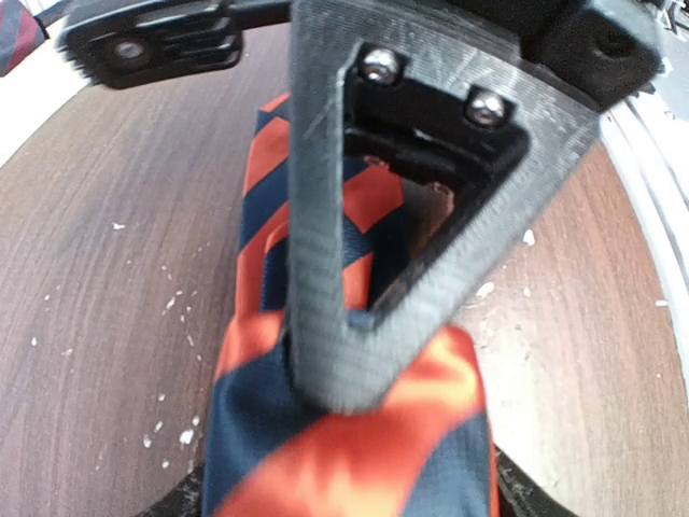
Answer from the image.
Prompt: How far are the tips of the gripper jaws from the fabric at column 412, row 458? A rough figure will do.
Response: 4 centimeters

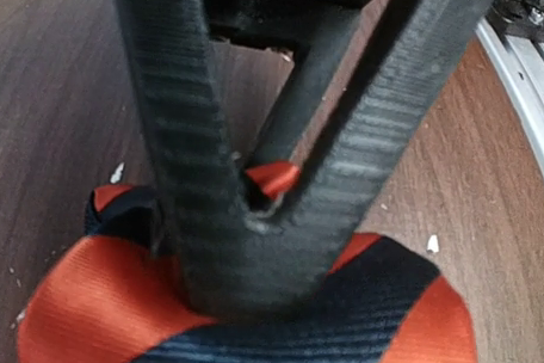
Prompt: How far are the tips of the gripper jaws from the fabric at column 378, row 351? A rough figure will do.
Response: 6 centimeters

